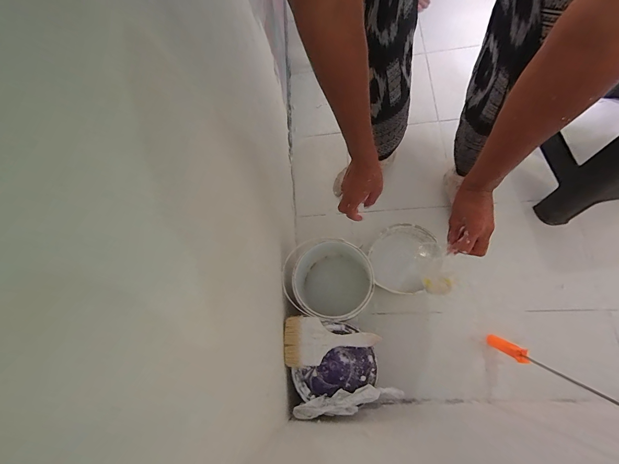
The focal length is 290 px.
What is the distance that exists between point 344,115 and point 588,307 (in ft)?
2.650

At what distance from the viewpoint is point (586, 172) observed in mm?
659

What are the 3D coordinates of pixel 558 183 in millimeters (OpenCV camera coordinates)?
(632, -123, 744)

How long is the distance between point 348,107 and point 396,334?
1.957 feet

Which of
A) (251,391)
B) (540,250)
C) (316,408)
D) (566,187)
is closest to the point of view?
(251,391)

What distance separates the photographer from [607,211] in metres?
0.814

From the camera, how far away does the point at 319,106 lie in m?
1.077

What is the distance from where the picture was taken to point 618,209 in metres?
0.814

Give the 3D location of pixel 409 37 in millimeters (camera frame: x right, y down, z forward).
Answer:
(210, -410, 617)

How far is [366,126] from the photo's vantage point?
0.477 meters

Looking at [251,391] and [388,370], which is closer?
[251,391]

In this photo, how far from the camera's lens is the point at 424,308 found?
2.589ft

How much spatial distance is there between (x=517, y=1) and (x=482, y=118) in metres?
0.214

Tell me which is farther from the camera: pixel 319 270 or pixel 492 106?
pixel 319 270

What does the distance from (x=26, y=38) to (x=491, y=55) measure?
27.75 inches

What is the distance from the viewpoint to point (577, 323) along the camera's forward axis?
2.409 feet

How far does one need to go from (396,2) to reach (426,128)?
21.64 inches

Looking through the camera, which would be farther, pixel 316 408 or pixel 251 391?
pixel 316 408

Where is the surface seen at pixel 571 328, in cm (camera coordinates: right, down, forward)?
(65.2, 24.2, 72.9)

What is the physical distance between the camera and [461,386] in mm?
711

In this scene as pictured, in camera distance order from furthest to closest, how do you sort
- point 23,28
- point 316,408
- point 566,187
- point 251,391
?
point 566,187, point 316,408, point 251,391, point 23,28

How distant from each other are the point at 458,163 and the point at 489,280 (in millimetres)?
325

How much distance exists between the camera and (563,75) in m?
0.319
